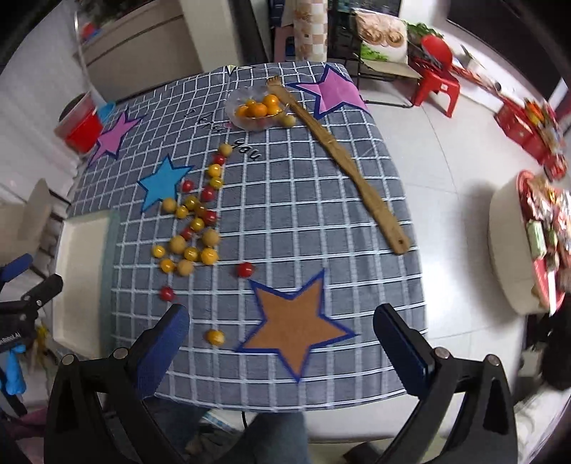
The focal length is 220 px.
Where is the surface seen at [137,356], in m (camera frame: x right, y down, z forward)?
(-0.054, 0.043, 0.062)

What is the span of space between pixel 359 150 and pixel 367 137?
0.04 metres

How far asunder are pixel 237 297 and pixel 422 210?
102.5 cm

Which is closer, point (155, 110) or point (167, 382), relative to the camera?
point (167, 382)

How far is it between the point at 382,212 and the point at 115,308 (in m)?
0.48

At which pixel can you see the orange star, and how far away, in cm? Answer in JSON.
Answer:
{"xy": [294, 321], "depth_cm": 28.5}

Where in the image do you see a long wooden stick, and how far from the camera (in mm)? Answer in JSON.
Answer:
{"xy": [339, 161], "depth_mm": 350}

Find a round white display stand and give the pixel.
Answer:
(528, 242)

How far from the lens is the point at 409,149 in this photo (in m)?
1.05

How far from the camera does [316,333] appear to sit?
0.916 ft

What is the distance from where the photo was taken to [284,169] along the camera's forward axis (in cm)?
35.2

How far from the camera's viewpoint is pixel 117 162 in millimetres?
376

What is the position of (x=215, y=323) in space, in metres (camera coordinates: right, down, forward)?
(-0.093, 0.114, 0.285)

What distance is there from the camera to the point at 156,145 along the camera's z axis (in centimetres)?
38.1

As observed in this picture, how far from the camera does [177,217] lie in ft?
1.09

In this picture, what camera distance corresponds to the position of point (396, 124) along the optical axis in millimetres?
1115

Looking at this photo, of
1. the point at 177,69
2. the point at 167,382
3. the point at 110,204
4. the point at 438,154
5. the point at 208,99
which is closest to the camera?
the point at 167,382

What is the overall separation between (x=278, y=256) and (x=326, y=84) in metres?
0.42

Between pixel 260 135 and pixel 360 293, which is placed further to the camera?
pixel 260 135

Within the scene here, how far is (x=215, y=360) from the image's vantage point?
269mm
